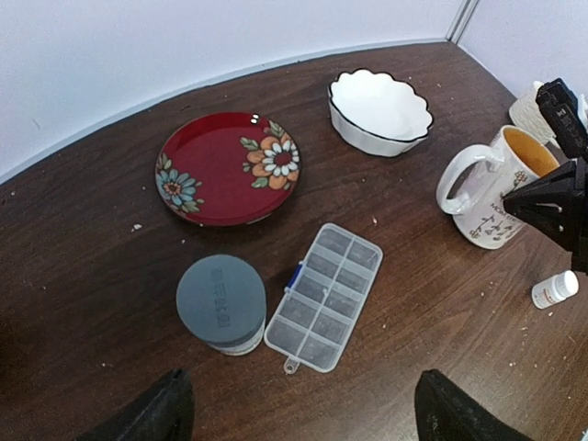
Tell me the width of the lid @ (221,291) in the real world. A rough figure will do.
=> Measured across, the lid @ (221,291) comes to 5 centimeters.
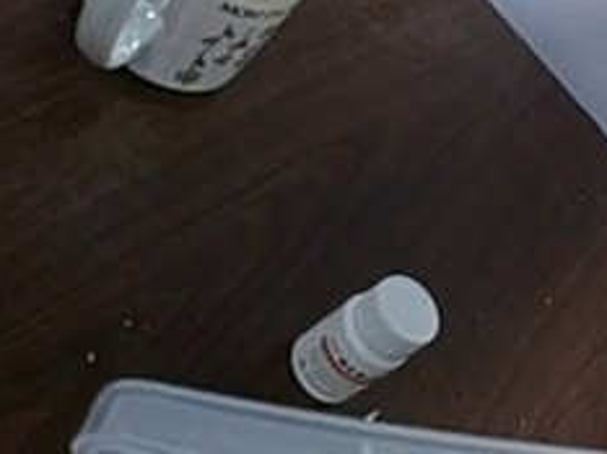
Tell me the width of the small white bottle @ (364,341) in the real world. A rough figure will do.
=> Measured across, the small white bottle @ (364,341) comes to 3 centimeters.
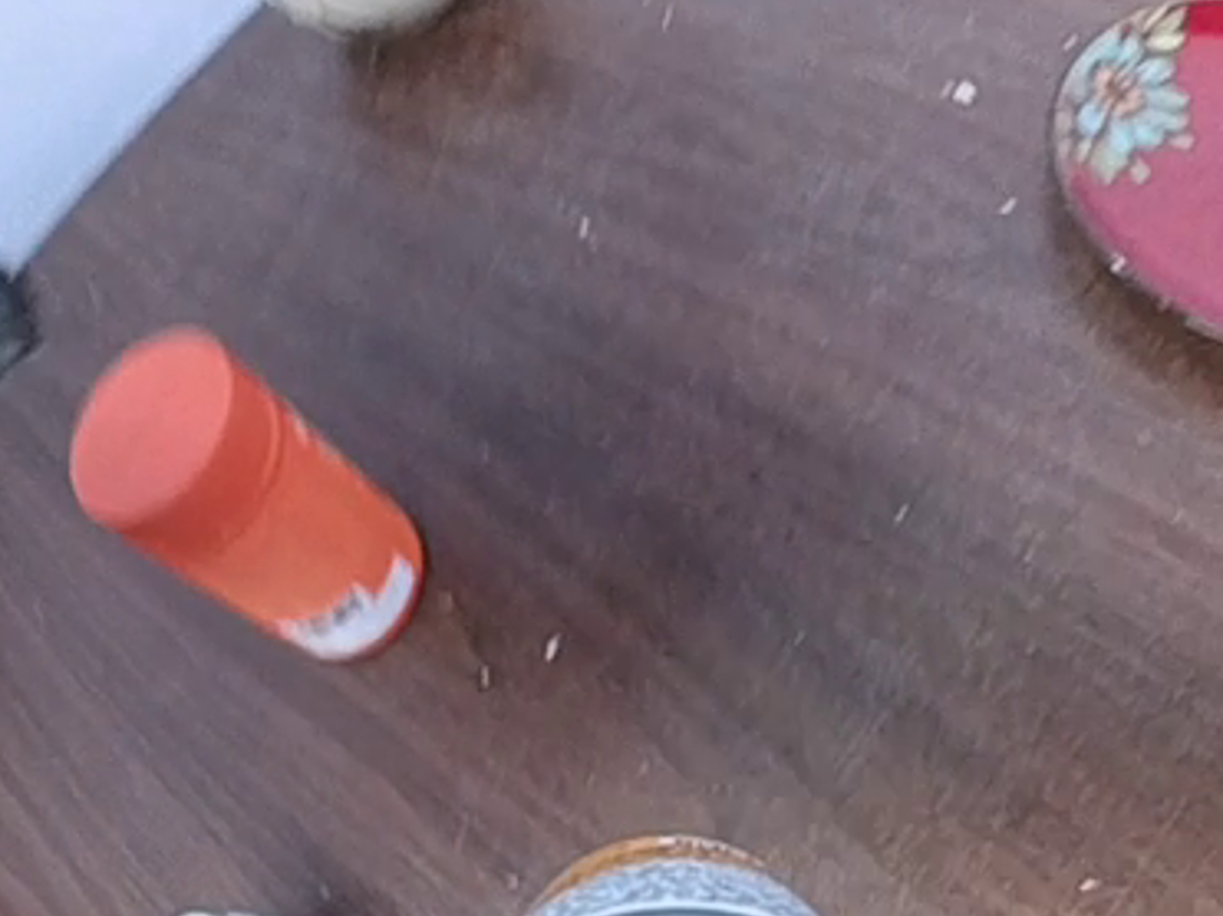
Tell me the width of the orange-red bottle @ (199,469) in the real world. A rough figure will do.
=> Measured across, the orange-red bottle @ (199,469) comes to 5 centimeters.
